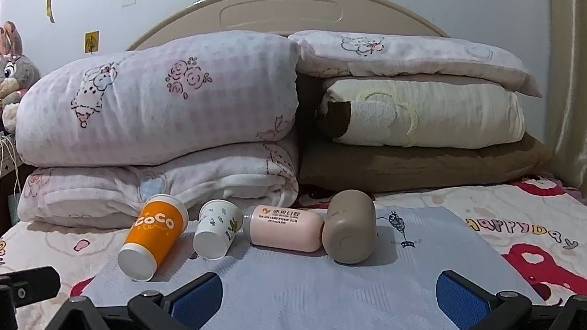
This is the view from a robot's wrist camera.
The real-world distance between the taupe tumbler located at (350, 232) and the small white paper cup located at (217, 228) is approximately 187 millimeters.
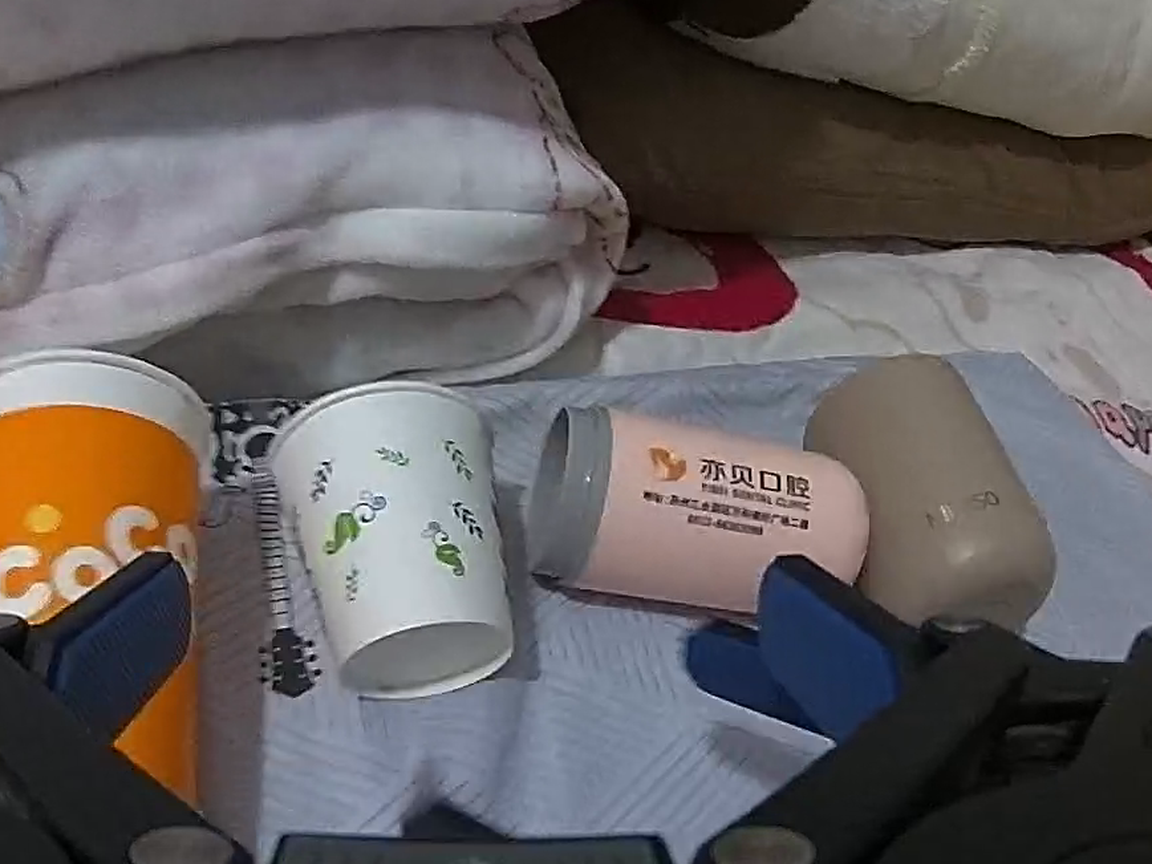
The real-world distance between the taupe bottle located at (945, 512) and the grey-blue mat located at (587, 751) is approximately 145 millimeters.
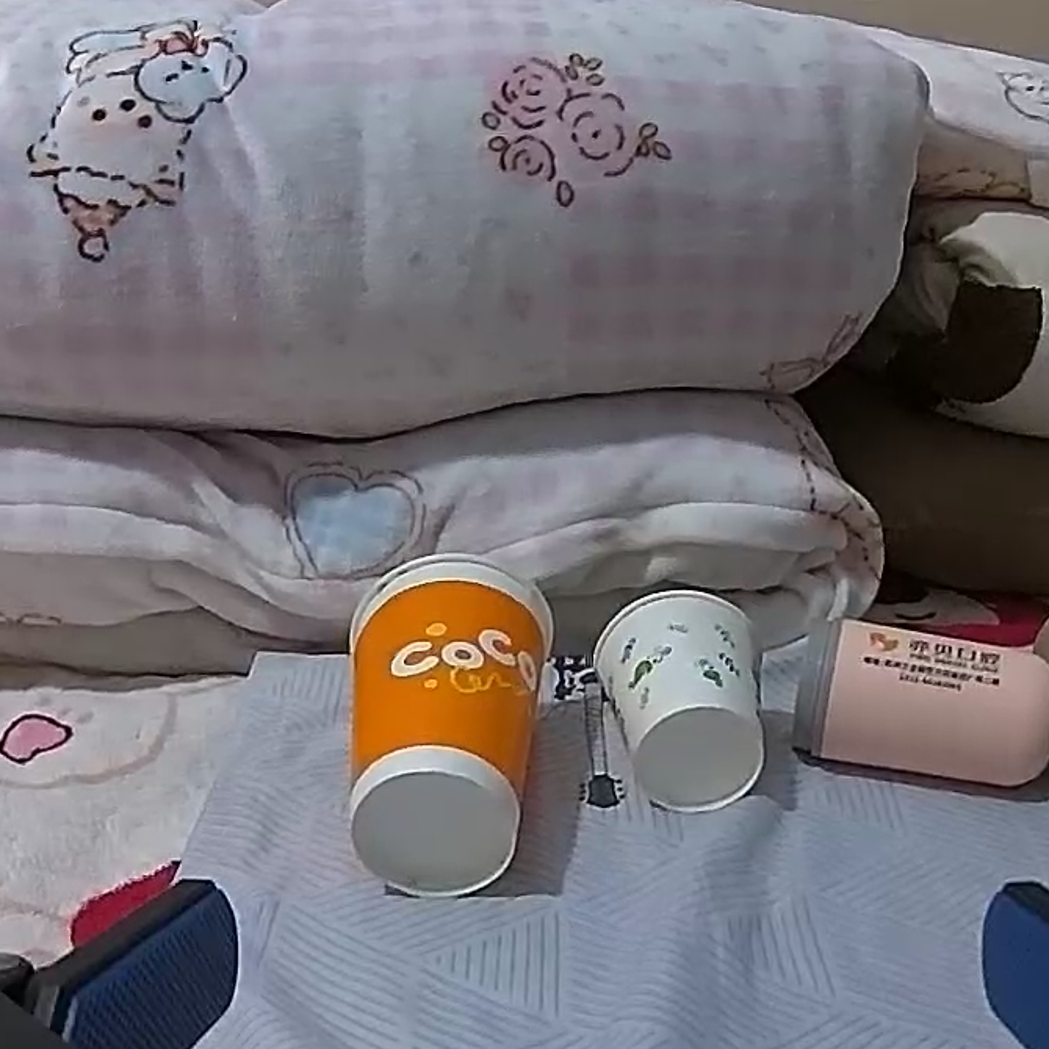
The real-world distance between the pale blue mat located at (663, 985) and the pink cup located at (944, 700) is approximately 180 millimeters.
